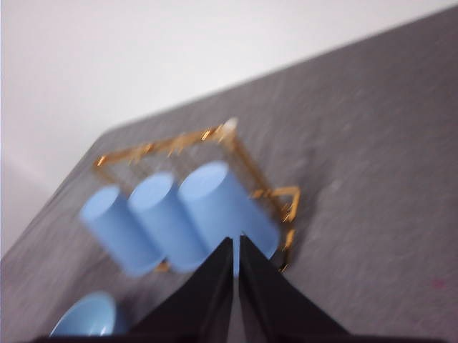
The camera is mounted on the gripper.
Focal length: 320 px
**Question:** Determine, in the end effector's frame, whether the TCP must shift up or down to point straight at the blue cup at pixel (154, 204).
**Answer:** It's down in the gripper's frame.

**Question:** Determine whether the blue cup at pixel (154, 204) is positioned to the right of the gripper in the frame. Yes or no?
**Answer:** No.

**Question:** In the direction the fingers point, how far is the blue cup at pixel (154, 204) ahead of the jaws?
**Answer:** It's 205 mm.

